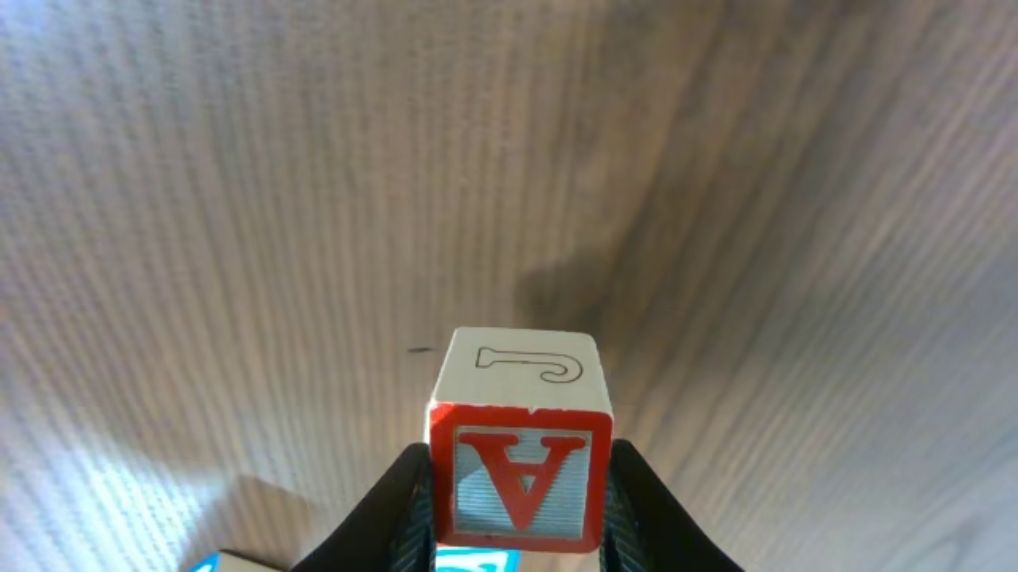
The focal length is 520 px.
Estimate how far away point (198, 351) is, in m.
0.131
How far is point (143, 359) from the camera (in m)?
0.130
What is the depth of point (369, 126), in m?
0.105
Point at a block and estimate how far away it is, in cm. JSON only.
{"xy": [517, 429], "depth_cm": 8.3}
